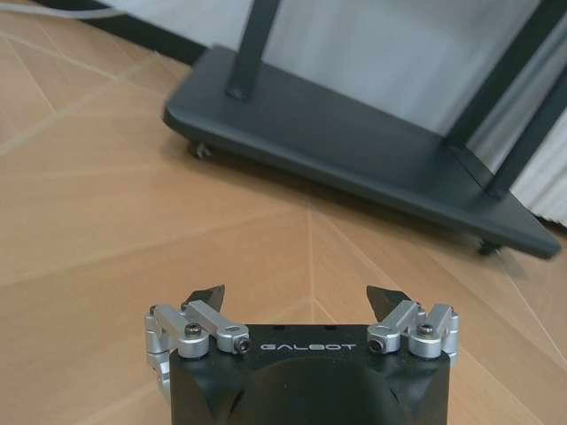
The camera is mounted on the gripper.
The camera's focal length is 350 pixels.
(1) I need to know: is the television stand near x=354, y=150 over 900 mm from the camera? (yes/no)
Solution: No.
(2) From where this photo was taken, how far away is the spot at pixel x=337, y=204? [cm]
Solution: 60.3 cm.
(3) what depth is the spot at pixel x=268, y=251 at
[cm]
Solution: 44.5 cm.
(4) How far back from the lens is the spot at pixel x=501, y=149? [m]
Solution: 0.804 m.
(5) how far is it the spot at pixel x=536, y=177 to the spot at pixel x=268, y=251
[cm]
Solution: 74.9 cm.
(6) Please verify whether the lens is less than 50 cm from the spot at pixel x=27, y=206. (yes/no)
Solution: Yes.
